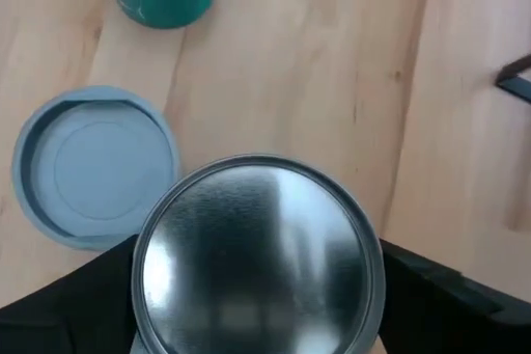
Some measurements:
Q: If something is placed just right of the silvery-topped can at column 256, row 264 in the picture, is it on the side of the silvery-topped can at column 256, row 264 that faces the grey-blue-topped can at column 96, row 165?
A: no
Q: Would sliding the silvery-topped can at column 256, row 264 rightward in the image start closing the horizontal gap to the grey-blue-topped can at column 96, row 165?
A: no
